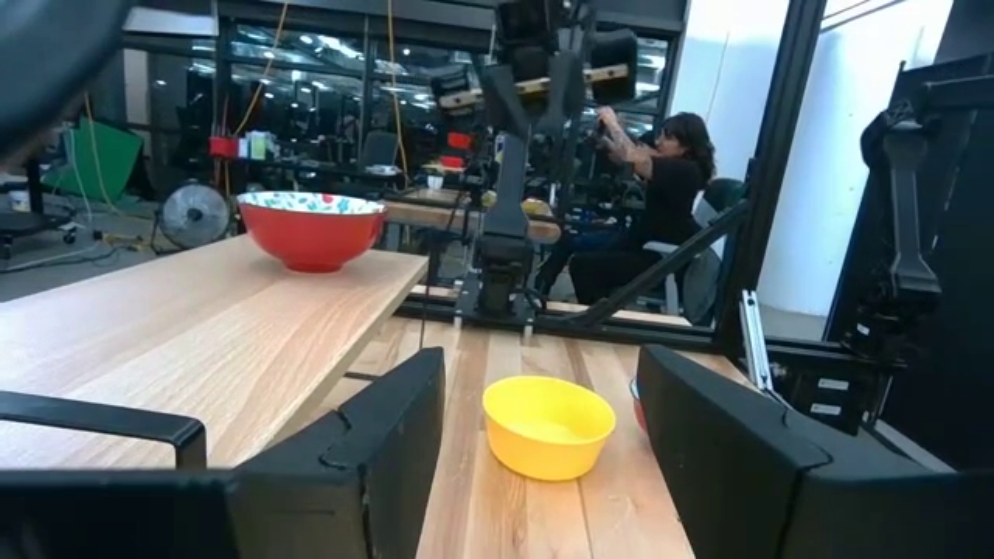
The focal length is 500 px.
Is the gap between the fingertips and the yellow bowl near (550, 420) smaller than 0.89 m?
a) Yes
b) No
a)
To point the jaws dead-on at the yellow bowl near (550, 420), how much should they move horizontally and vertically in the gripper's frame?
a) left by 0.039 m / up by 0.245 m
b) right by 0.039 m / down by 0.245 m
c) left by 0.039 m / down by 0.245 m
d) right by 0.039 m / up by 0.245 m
b)
